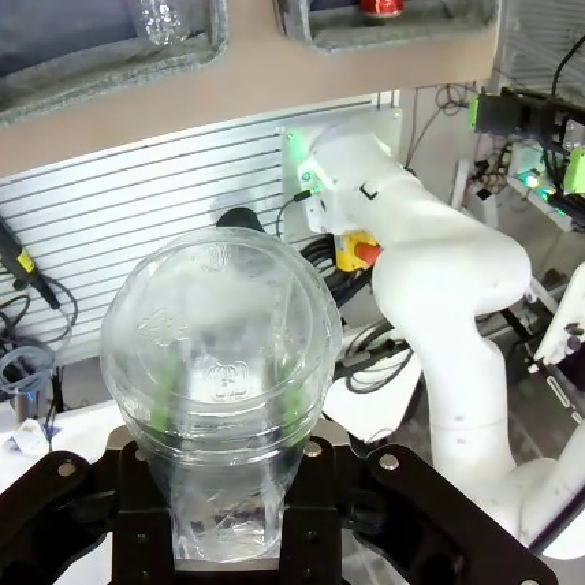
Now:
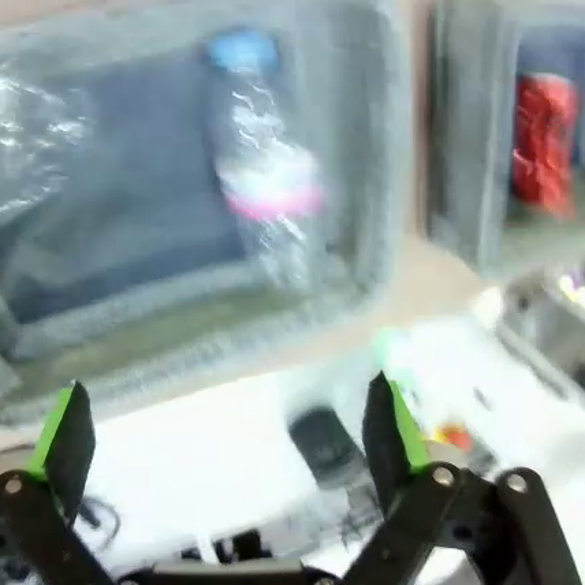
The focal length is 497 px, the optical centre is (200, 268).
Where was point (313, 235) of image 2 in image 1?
[178, 13]
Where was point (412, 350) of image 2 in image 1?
[316, 158]
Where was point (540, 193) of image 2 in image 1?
[375, 5]
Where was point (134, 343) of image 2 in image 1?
[63, 85]
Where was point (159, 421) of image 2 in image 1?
[104, 203]
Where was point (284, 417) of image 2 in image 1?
[211, 212]
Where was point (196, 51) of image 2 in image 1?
out of view
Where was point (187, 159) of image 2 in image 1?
out of view
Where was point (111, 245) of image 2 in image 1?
[52, 25]
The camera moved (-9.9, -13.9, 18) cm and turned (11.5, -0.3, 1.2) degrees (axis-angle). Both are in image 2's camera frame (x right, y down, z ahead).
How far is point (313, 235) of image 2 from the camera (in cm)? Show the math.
Match in image 1: (178, 13)
Lens distortion: too large to triangulate
Depth ≈ 31.4 cm
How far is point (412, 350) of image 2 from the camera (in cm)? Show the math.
Match in image 1: (316, 158)
Lens distortion: too large to triangulate
Depth ≈ 64.4 cm
